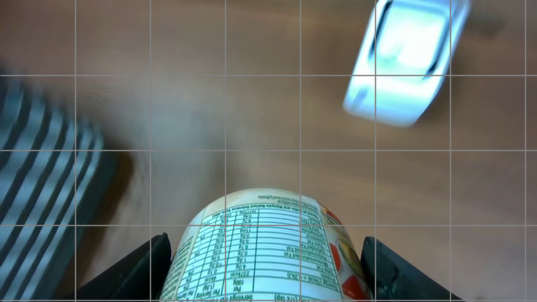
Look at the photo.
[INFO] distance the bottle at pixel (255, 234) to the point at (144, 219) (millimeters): 322
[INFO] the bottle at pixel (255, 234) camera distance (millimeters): 77
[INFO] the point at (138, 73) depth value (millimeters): 418
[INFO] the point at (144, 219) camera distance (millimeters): 351
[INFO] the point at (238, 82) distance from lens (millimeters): 392
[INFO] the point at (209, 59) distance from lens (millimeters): 410
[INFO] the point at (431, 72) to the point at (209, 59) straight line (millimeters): 294
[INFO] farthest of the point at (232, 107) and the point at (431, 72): point at (232, 107)
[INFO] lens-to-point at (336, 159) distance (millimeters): 342
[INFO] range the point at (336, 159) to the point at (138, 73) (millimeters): 323
